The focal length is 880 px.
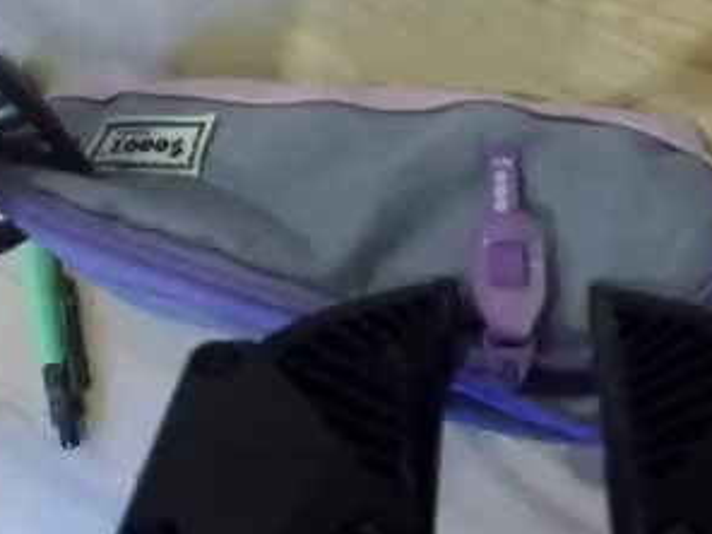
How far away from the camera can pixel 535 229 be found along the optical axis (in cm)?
21.9

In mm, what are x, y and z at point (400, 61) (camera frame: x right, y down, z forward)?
(15, -68, 291)

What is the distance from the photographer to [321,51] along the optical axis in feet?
0.988

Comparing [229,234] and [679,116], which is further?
[679,116]

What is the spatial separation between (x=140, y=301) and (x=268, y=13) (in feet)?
0.384

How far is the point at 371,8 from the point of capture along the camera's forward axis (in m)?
0.292

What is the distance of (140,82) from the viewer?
310 millimetres

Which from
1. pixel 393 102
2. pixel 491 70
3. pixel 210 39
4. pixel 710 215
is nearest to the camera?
pixel 710 215

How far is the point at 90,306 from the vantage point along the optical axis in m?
0.354

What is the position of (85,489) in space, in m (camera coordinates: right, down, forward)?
(-0.103, 0.086, 0.371)

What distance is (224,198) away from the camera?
0.240m

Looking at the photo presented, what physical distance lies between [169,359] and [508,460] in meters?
0.132

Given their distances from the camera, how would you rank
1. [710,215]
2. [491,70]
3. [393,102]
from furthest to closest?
[491,70] → [393,102] → [710,215]

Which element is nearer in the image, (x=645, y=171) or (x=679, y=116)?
(x=645, y=171)

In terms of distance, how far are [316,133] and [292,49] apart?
0.068 meters

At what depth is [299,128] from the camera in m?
0.252

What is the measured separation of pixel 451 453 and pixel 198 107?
0.468ft

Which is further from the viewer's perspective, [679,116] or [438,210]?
[679,116]

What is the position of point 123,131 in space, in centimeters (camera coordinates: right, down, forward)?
(-6.6, -4.0, 26.9)

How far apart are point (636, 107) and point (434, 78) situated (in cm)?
6.7

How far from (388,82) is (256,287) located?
3.91 inches

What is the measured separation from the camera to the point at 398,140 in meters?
0.239

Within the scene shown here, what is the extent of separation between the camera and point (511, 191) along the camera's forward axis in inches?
8.82
